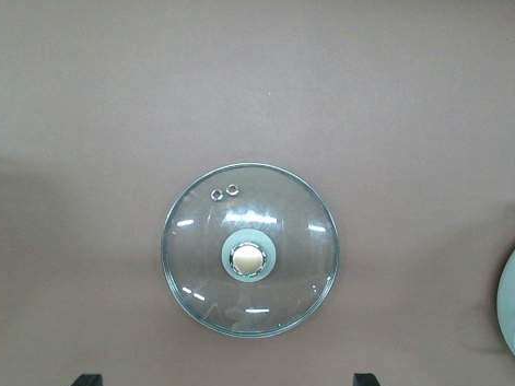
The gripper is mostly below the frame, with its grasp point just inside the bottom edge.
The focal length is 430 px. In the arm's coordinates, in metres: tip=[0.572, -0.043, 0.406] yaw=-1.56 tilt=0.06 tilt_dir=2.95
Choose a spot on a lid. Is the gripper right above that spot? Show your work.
Lid: pixel (250, 234)
Where the gripper would land: (251, 228)
Error right in the picture ≈ -0.002 m
Error up in the picture ≈ -0.007 m
Picture right, in the arm's axes = (cos(yaw), sin(yaw)) = (cos(-1.56), sin(-1.56)) = (0.011, -1.000)
Picture up, in the arm's axes = (-sin(yaw), cos(yaw)) = (1.000, 0.011)
Move = error right × picture right + error up × picture up = -0.002 × (0.011, -1.000) + (-0.007) × (1.000, 0.011) = (-0.007, 0.002) m
New position = tip + move = (0.572, -0.043) + (-0.007, 0.002) = (0.565, -0.041) m
Length of the move = √((-0.007)² + 0.002²) = 0.007 m
Lined up (within 0.02 m)? 0.007 < 0.02, so yes
